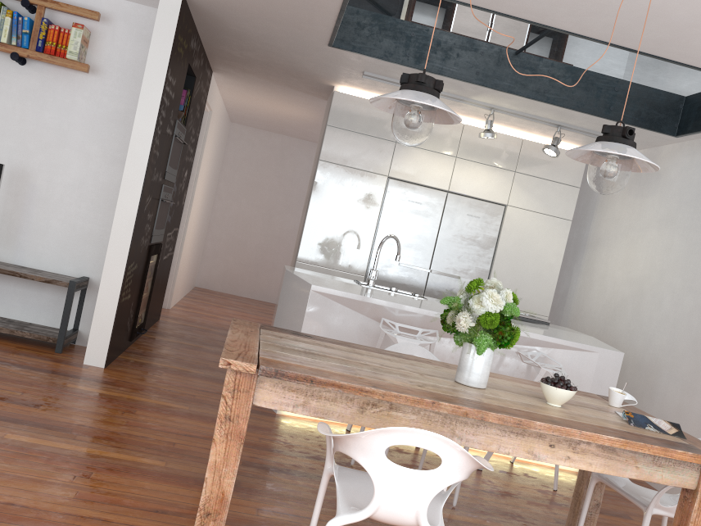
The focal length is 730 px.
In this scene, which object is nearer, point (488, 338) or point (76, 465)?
point (488, 338)

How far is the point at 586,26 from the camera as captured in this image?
3682mm

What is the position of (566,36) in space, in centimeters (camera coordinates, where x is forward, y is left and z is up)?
(478, -141, 148)

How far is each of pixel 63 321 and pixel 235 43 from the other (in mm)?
2521

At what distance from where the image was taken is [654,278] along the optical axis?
5576 mm

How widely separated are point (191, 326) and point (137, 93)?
8.92 ft

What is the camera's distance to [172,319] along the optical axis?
745 cm

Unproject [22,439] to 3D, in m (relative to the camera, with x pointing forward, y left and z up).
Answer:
(3.24, 1.47, -0.79)

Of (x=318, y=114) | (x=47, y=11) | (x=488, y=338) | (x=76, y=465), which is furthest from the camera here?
(x=318, y=114)

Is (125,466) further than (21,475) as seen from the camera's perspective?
Yes

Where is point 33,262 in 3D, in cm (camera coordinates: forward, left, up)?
(526, 230, 0)

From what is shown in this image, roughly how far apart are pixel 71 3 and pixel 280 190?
5.89m

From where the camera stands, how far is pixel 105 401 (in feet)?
13.4

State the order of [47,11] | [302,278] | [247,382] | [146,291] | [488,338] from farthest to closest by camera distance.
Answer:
[146,291]
[47,11]
[302,278]
[488,338]
[247,382]

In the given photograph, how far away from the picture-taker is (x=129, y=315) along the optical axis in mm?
5368

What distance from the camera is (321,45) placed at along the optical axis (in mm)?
5235

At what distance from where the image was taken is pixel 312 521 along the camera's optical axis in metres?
2.56

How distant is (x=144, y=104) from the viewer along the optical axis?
476 centimetres

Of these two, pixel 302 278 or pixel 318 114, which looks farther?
pixel 318 114

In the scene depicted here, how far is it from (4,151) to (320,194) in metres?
2.53

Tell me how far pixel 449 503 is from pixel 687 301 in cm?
252

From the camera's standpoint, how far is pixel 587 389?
4.79 metres

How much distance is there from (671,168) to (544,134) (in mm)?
1207
